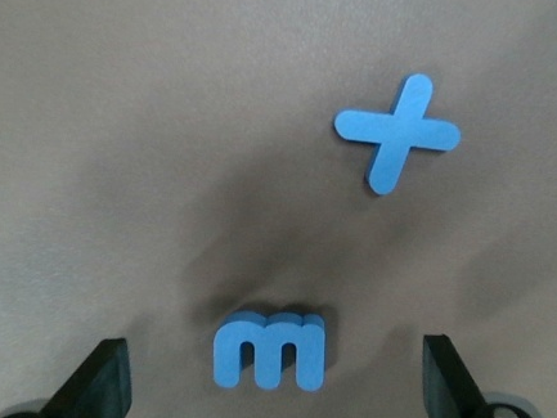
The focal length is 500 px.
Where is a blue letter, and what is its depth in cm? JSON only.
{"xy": [272, 333], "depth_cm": 16.2}
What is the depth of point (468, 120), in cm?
16.0
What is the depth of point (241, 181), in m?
0.164
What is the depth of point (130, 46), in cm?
15.7
